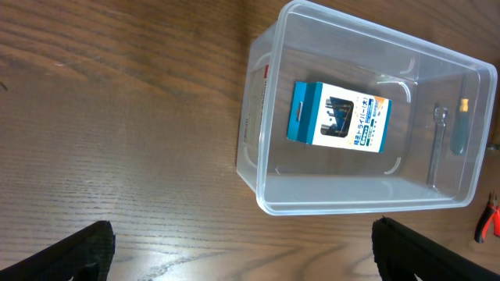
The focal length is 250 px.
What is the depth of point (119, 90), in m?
0.25
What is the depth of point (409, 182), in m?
0.41
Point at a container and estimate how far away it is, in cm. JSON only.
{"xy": [367, 207], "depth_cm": 28.2}
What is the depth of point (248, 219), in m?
0.32
